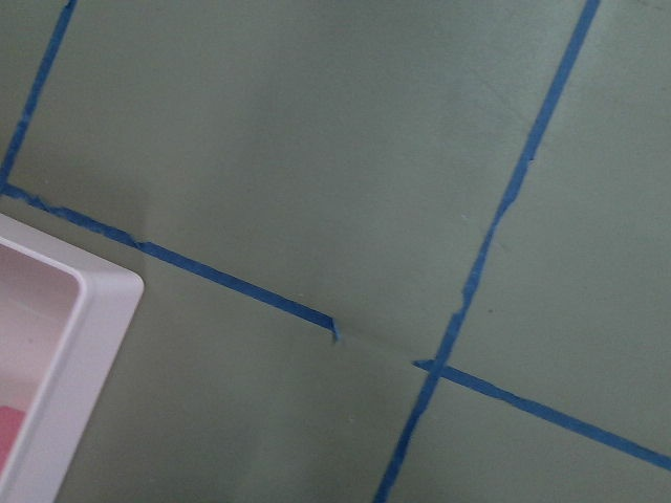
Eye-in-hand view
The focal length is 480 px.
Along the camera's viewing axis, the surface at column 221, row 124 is 39.7 cm out.
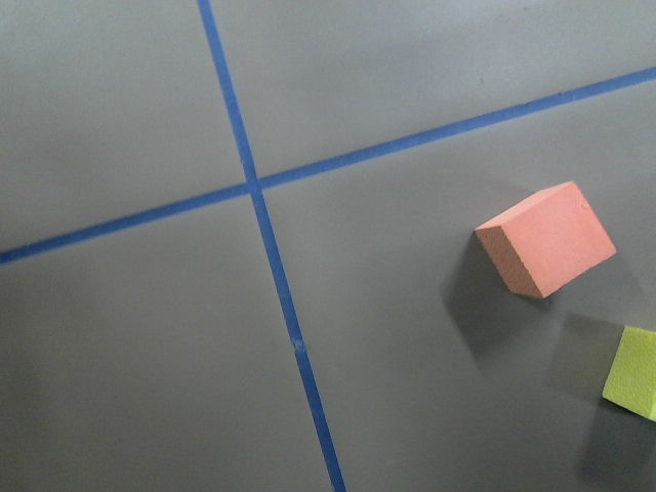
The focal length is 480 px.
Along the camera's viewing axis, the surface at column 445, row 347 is 38.7 cm out.
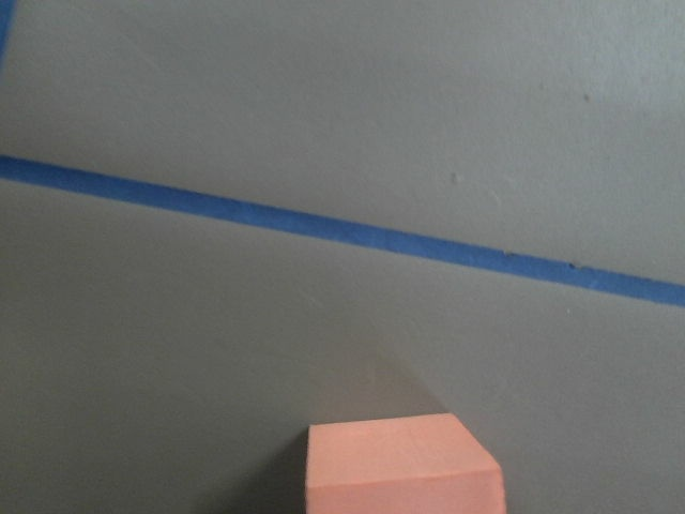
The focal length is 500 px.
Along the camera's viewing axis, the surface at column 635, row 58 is 20.0 cm out.
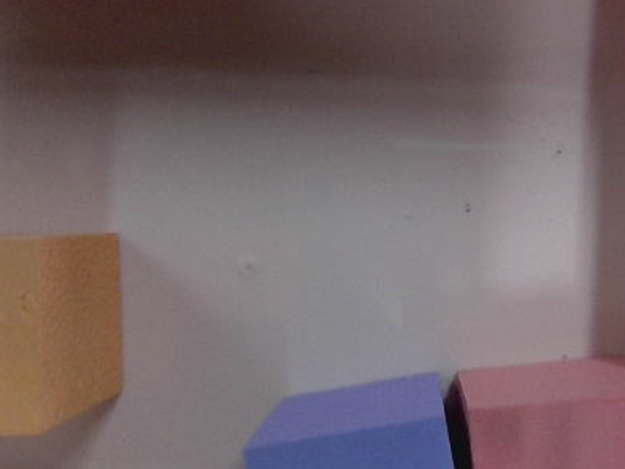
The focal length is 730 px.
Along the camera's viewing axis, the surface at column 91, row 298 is 26.4 cm out.
